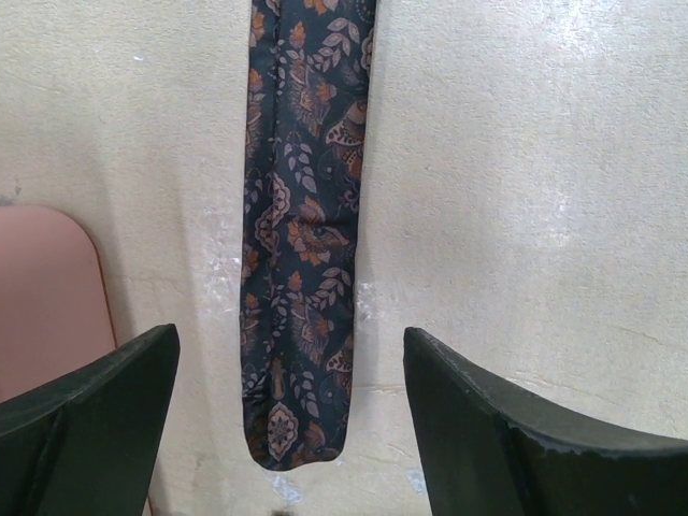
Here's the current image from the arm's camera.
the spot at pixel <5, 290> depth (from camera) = 5 inches
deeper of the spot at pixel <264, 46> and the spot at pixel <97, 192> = the spot at pixel <97, 192>
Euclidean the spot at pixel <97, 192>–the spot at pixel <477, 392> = 7 inches
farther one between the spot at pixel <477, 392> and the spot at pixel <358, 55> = the spot at pixel <358, 55>
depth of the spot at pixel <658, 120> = 7 inches
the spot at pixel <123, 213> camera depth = 8 inches
